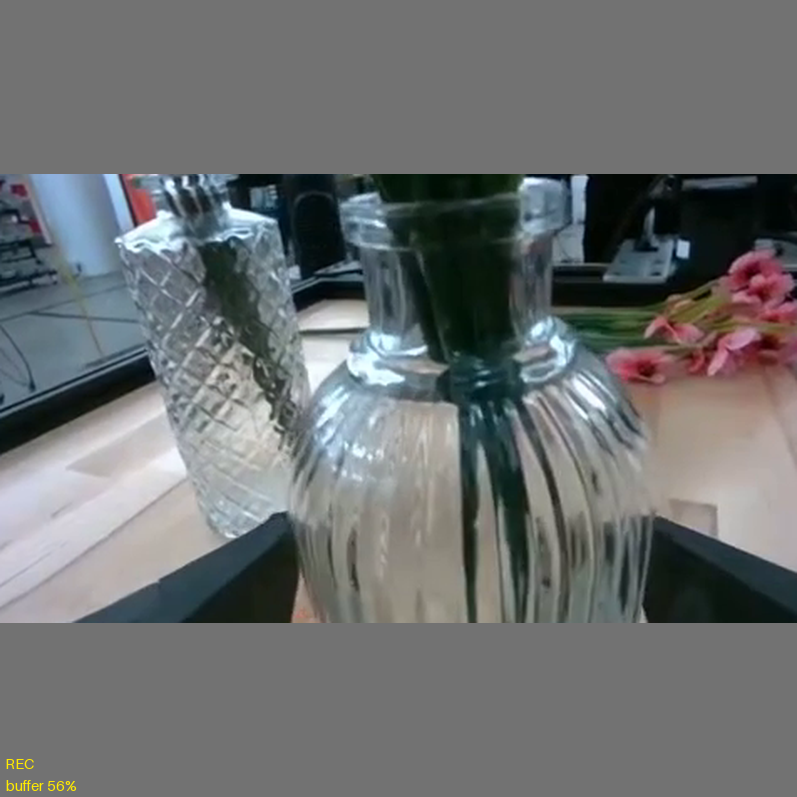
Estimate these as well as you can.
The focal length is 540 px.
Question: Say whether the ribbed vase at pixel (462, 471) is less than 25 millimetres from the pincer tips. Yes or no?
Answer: No.

